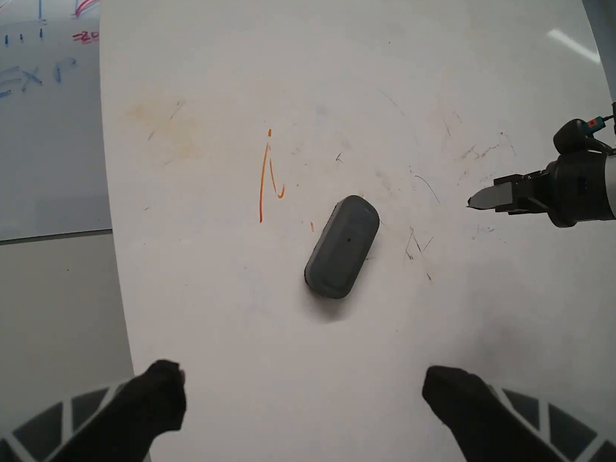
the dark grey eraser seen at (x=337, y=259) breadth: 6.1 centimetres.
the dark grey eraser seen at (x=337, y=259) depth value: 41.5 centimetres.
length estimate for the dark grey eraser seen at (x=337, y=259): 12.7 centimetres.
